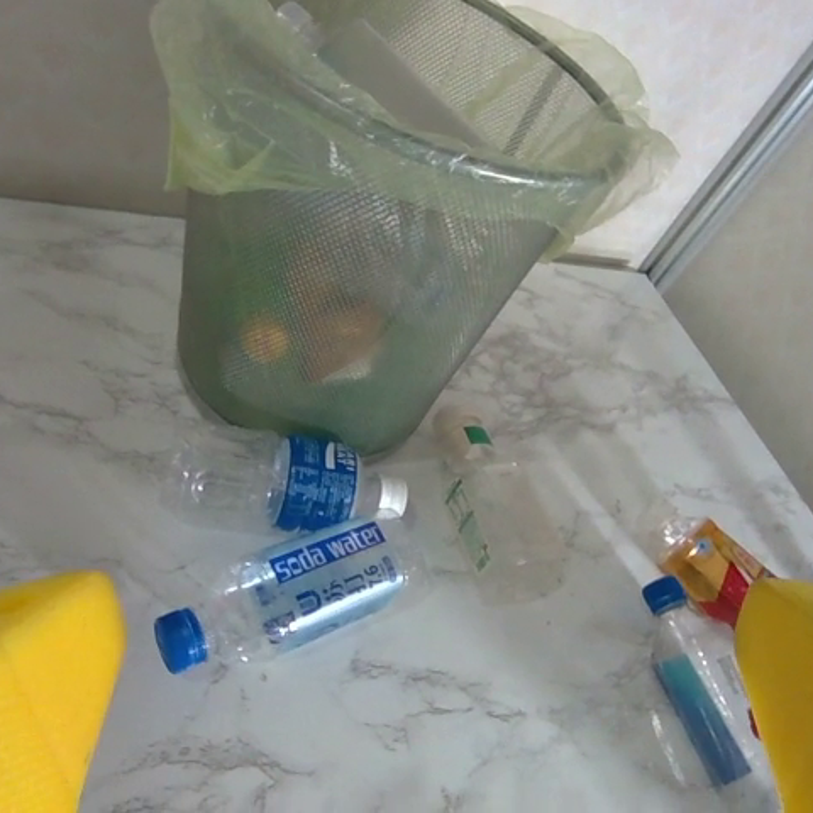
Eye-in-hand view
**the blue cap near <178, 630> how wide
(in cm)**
2.5 cm

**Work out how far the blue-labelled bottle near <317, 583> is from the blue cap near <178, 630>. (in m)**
0.079 m

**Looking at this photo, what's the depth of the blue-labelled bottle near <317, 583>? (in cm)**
38.8 cm

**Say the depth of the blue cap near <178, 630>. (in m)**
0.356 m

